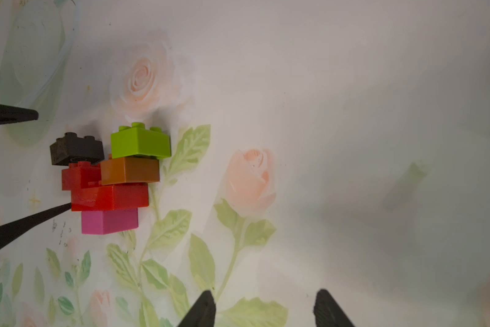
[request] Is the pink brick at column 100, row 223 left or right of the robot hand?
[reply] Left.
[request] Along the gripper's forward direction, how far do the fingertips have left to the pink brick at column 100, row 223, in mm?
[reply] 86 millimetres more.
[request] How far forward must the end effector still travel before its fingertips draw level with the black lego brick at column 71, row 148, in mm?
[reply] About 130 millimetres along the axis.
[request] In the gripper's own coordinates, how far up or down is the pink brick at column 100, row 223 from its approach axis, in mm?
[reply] Move 27 millimetres down.
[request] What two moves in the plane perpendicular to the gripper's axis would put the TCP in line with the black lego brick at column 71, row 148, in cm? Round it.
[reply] You'd move 19 centimetres left and 2 centimetres up.
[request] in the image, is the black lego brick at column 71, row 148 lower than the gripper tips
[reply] No.
